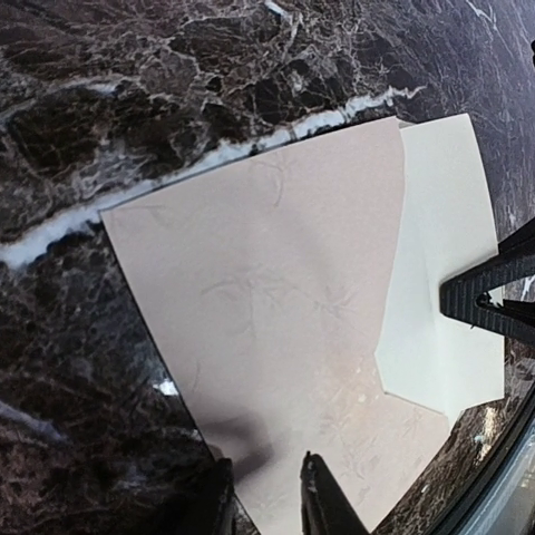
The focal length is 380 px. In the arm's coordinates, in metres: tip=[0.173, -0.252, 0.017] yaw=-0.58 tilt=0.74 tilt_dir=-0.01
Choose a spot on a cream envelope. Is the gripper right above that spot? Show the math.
Cream envelope: at (444, 368)
Going straight down, the gripper lands at: (251, 459)
Error right in the image ≈ 0.108 m
Error up in the image ≈ 0.003 m
Image right, in the arm's axes = (cos(yaw), sin(yaw)) = (cos(-0.58), sin(-0.58)) = (0.836, -0.548)
Image up, in the arm's axes = (-sin(yaw), cos(yaw)) = (0.548, 0.836)
Move = error right · image right + error up · image up = 0.108 · (0.836, -0.548) + 0.003 · (0.548, 0.836) = (0.092, -0.057) m
Target = tip + move = (0.173, -0.252) + (0.092, -0.057) = (0.265, -0.309) m
Distance to move = √(0.092² + (-0.057)²) = 0.108 m
Lined up (within 0.02 m)? 0.108 ≥ 0.02, so no
